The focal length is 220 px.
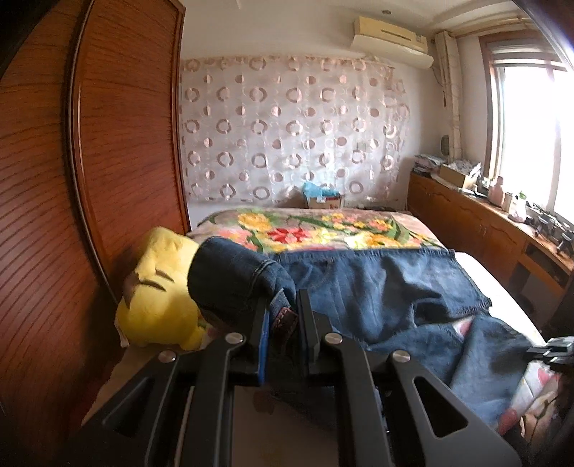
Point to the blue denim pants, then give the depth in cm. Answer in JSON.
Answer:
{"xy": [377, 287], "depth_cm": 37.5}

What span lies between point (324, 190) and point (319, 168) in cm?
21.7

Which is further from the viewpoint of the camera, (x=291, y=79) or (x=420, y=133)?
(x=420, y=133)

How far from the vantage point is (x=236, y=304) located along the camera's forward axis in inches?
4.23

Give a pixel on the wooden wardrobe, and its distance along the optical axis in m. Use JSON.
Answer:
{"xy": [108, 144], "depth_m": 0.487}

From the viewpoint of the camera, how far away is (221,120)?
1.745m

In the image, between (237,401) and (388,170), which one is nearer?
(237,401)

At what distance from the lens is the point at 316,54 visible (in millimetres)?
1483

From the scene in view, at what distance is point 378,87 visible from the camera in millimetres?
1609

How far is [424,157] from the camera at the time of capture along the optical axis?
1781mm

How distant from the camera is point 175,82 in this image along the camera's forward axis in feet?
2.731

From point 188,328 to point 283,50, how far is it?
7.162 ft

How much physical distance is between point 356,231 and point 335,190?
92.5 cm

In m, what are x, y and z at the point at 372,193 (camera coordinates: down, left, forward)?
(-0.457, -0.888, 2.086)

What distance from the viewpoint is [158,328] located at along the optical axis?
41.4cm

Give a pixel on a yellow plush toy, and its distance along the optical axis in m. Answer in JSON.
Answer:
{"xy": [158, 287], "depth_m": 0.460}

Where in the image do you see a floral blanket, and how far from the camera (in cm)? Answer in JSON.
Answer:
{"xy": [323, 230], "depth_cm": 125.9}

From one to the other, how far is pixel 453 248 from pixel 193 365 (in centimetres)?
201.2

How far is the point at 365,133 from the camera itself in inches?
72.10

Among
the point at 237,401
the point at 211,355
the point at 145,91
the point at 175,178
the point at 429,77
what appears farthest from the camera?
the point at 429,77

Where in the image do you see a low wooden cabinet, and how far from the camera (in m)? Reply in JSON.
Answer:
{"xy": [466, 219], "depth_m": 1.287}

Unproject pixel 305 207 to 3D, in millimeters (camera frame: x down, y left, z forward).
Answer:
(-308, -191, 2123)
